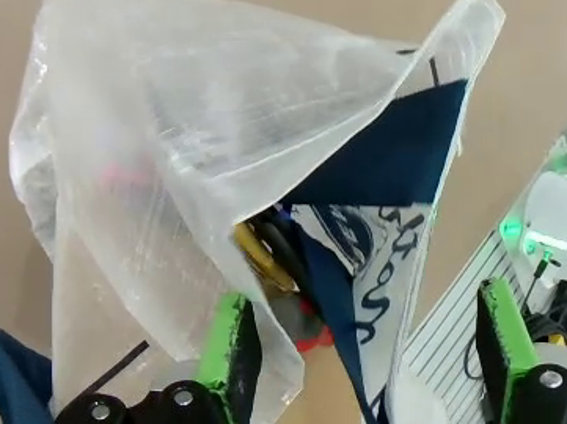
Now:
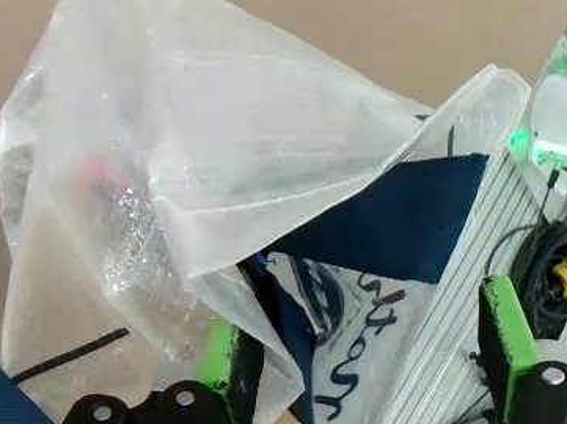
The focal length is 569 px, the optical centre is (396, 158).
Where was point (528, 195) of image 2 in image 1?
[515, 283]
